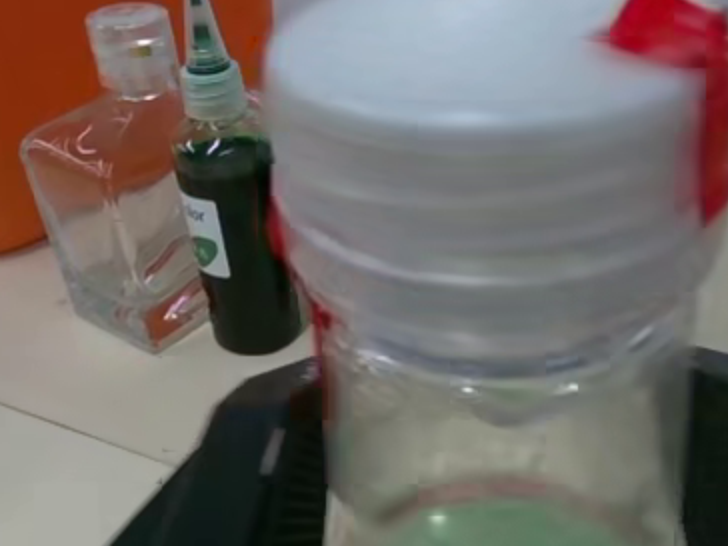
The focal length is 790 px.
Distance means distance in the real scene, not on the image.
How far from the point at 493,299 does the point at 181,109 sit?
272mm

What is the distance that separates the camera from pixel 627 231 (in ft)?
0.20

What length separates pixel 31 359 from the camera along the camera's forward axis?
1.109 feet

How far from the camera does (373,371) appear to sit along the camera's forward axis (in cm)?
7.7

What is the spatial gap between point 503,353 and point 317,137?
24mm

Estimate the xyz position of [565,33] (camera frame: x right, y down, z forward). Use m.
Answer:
(0.018, -0.021, 0.069)

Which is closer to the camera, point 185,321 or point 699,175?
point 699,175

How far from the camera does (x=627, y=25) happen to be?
6.7 cm

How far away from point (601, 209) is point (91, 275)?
299 mm

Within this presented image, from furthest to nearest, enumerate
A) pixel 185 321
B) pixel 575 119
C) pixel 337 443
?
pixel 185 321 → pixel 337 443 → pixel 575 119

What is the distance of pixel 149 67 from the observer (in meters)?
0.31

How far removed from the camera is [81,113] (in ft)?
1.05

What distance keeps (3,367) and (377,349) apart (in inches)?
11.95

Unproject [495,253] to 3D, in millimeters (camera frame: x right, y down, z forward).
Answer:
(11, -2, 62)

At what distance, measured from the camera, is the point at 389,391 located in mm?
77

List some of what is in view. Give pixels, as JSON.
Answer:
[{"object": "cap", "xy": [483, 65]}]

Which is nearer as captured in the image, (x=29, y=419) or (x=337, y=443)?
(x=337, y=443)

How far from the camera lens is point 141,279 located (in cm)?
32.4
